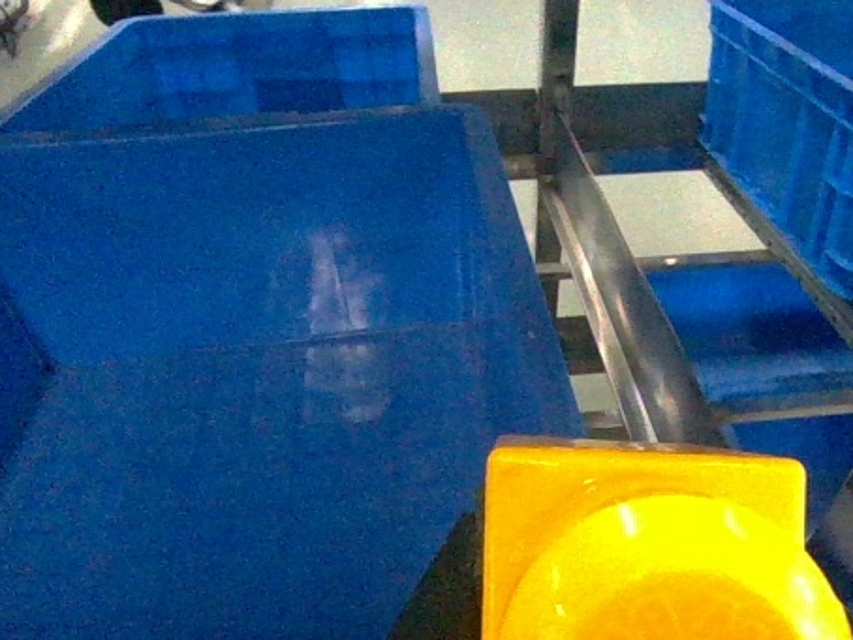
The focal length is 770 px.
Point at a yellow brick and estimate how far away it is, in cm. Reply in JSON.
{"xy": [658, 629], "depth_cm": 6.1}
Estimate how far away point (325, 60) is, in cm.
84.6
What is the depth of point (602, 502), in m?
0.070
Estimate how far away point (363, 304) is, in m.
0.561
